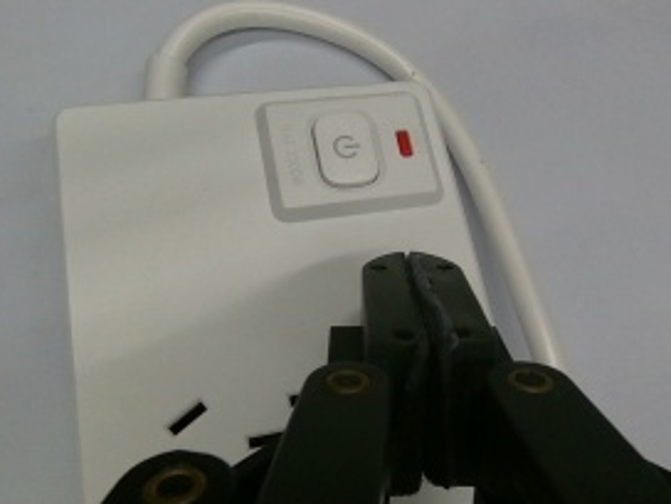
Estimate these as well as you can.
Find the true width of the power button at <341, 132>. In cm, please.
1.4 cm

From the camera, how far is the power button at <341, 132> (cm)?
11.9 cm

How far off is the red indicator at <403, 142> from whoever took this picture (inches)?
4.8 in

